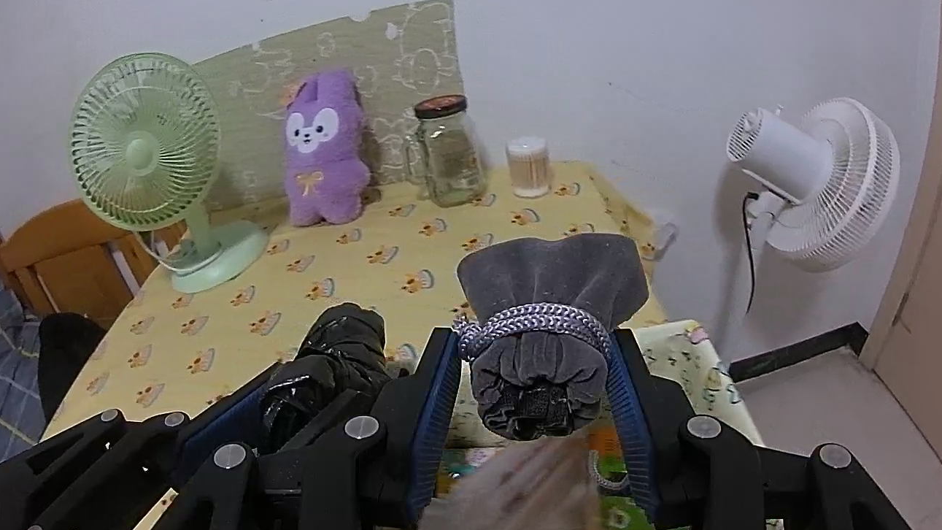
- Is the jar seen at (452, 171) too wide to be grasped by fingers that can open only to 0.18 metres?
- no
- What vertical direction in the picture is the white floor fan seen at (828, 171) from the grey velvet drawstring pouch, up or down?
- up
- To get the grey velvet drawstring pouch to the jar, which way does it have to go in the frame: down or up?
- up
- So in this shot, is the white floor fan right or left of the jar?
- right
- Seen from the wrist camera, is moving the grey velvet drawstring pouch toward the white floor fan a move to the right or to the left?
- right
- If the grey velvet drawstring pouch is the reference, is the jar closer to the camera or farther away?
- farther
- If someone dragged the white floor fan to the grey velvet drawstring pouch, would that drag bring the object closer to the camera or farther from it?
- closer
